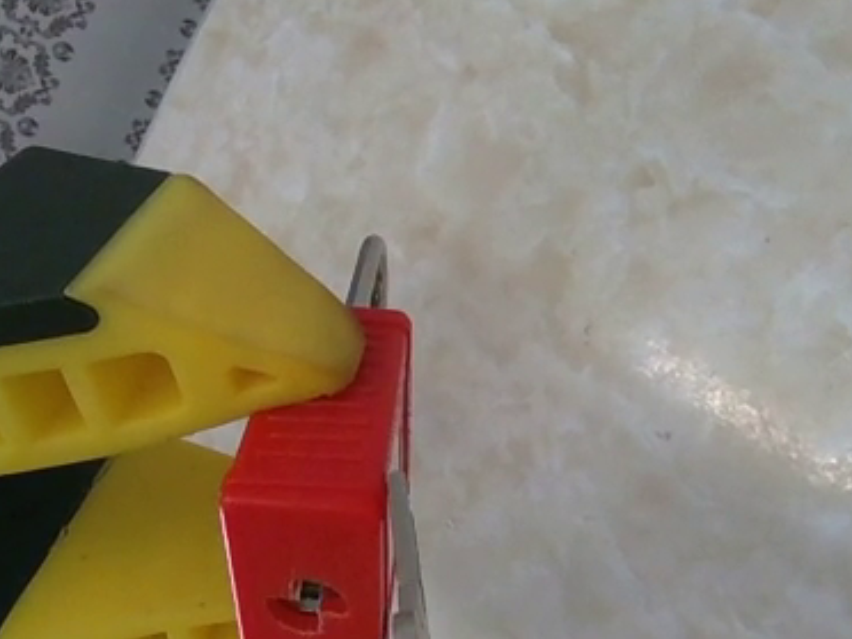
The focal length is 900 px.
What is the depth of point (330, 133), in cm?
50.5
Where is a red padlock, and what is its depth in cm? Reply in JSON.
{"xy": [305, 491], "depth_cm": 11.0}
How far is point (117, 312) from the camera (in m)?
0.111
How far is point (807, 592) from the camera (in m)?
0.309
